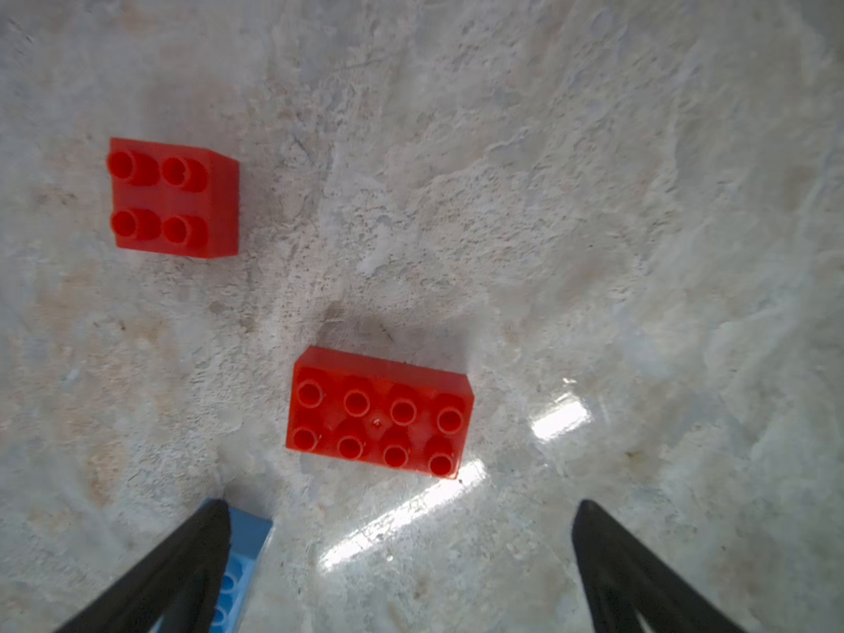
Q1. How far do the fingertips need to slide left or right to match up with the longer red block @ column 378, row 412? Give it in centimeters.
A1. 1 cm left

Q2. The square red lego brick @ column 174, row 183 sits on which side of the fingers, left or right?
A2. left

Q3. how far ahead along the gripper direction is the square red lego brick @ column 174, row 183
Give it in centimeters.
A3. about 5 cm

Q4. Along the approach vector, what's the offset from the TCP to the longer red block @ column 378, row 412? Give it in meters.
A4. about 0.04 m

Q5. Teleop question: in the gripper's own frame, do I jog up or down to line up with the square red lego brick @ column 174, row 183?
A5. up

